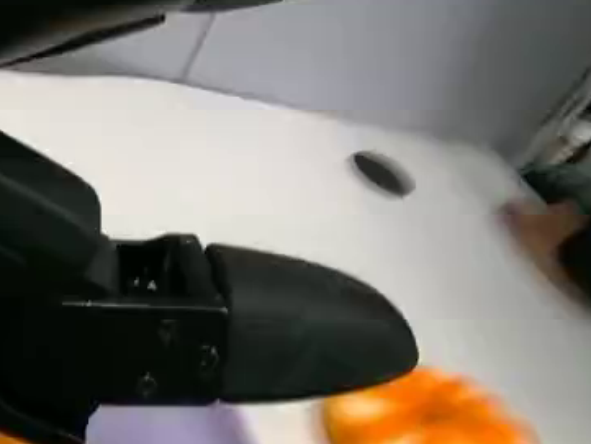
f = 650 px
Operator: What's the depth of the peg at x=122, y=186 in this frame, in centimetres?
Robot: Not in frame
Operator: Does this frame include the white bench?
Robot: Yes
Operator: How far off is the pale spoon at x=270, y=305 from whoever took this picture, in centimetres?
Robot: No pale spoon in view
